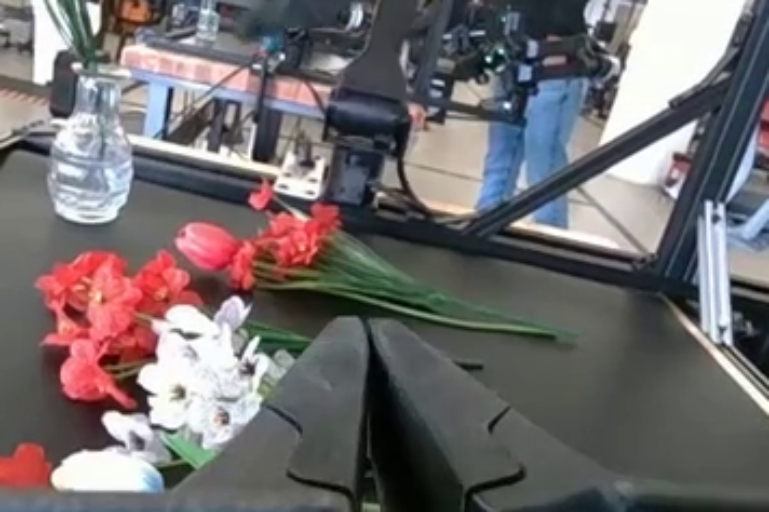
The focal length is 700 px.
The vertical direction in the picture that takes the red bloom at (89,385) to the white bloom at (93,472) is down.
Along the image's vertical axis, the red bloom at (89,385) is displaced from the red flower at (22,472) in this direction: up.
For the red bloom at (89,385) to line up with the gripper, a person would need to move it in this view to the right.
